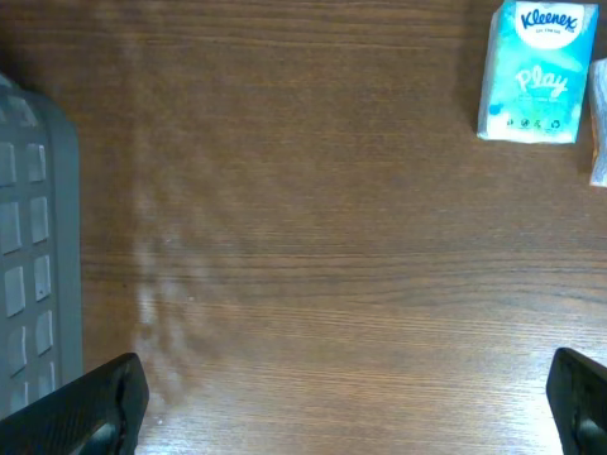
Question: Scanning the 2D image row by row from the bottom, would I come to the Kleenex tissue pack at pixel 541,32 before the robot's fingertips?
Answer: No.

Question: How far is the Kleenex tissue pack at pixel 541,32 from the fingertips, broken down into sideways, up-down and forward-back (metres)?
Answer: About 0.106 m right, 0.071 m up and 0.180 m forward.

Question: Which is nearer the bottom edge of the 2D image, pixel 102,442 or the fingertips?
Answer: Pixel 102,442 is closer to the bottom edge than the fingertips.

